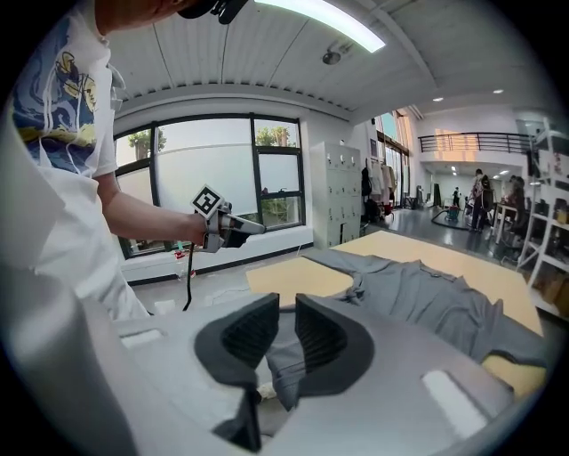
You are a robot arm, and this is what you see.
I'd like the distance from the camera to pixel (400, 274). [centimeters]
37.8 cm
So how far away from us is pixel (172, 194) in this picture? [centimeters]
175.5 cm
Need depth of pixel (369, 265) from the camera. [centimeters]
48.7 cm
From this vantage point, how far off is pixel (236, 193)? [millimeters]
2170 mm
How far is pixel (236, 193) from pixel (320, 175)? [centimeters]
143.0 cm
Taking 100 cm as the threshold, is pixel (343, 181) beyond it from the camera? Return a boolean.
true
